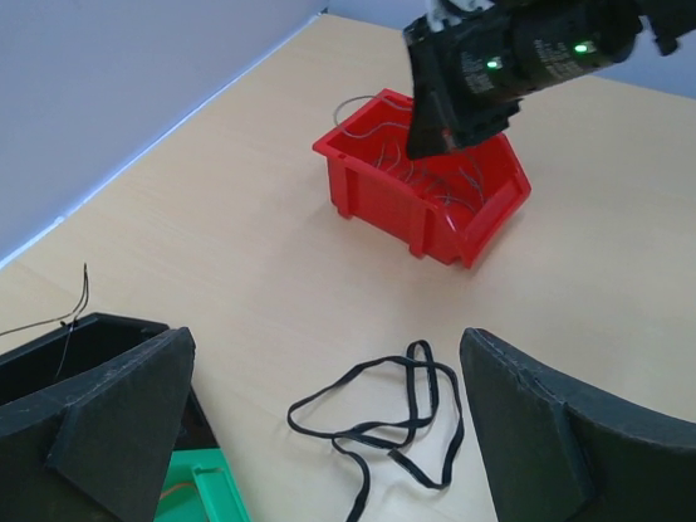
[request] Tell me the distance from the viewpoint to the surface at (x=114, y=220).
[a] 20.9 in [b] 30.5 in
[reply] a
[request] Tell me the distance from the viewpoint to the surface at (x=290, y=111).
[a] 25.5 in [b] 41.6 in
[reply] a
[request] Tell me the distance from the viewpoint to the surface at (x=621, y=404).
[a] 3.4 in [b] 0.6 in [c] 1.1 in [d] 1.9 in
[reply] a
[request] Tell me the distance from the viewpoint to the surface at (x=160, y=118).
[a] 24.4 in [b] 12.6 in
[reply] a
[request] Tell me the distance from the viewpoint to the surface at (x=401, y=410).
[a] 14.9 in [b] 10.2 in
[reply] a
